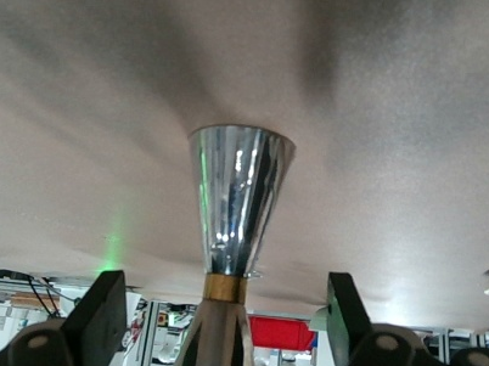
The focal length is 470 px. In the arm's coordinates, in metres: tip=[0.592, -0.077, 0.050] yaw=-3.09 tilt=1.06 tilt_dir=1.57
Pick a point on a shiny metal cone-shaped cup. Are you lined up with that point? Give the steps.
Shiny metal cone-shaped cup: at (241, 162)
Spot straight below the gripper: (239, 155)
Gap right in the image ≈ 0.002 m
Gap up in the image ≈ 0.025 m
Image right, in the arm's axes = (cos(yaw), sin(yaw)) = (cos(-3.09), sin(-3.09)) = (-0.999, -0.052)
Image up, in the arm's axes = (-sin(yaw), cos(yaw)) = (0.052, -0.999)
Move = gap right × image right + gap up × image up = 0.002 × (-0.999, -0.052) + 0.025 × (0.052, -0.999) = (-0.001, -0.025) m
New position = tip + move = (0.592, -0.077) + (-0.001, -0.025) = (0.591, -0.102) m
Distance to move = √((-0.001)² + (-0.025)²) = 0.025 m
Lined up (within 0.02 m)? 0.025 ≥ 0.02, so no
